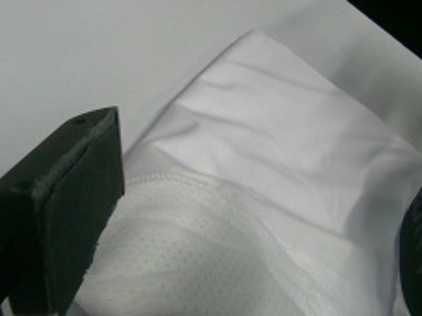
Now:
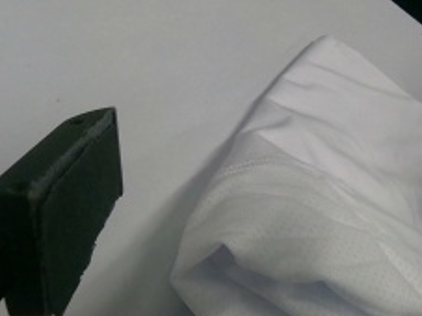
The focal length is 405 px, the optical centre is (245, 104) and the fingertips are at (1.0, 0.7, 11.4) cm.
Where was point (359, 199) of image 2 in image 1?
[272, 207]
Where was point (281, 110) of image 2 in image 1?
[189, 116]
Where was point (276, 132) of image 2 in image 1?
[175, 142]
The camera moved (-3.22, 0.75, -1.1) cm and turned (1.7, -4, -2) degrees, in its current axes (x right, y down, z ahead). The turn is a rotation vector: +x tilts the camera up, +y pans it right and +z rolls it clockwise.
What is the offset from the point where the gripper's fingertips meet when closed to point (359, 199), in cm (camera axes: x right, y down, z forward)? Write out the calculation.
In image 1: (272, 207)
Lens distortion: small
Corrected for the turn = (272, 207) rotated by (-1.7, 4, 2) degrees = (297, 222)
Parallax in x = 297 - 359 = -62 px
Pixels from centre = 297 - 245 = 52 px
Depth = (focal length × move right - pixels from centre × move ahead) / parallax = (405 × (-3.22) - 52 × (-1.1)) / (-62) = (-1304.1 - (-57.2)) / (-62) = -1246.9 / (-62) = 20.1 cm
Right of the camera = (x - centre x) × depth / focal length = (359 - 245) × 20.1 / 405 = 5.7 cm
Down from the camera = (y - centre y) × depth / focal length = (199 - 104) × 20.1 / 405 = 4.7 cm
Offset = (right, down, depth) - fingertips = (5.7, 4.7, 20.1) - (1.0, 0.7, 11.4) = (4.7, 4.0, 8.7) cm
Between the fingers? no
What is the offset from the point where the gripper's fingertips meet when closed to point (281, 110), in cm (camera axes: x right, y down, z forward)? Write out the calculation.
In image 1: (189, 116)
Lens distortion: small
Corrected for the turn = (189, 116) rotated by (-1.7, 4, 2) degrees = (217, 126)
Parallax in x = 217 - 281 = -64 px
Pixels from centre = 217 - 245 = -28 px
Depth = (focal length × move right - pixels from centre × move ahead) / parallax = (405 × (-3.22) - (-28) × (-1.1)) / (-64) = (-1304.1 - 30.8) / (-64) = -1334.9 / (-64) = 20.9 cm
Right of the camera = (x - centre x) × depth / focal length = (281 - 245) × 20.9 / 405 = 1.9 cm
Down from the camera = (y - centre y) × depth / focal length = (110 - 104) × 20.9 / 405 = 0.3 cm
Offset = (right, down, depth) - fingertips = (1.9, 0.3, 20.9) - (1.0, 0.7, 11.4) = (0.9, -0.4, 9.5) cm
Between the fingers? no
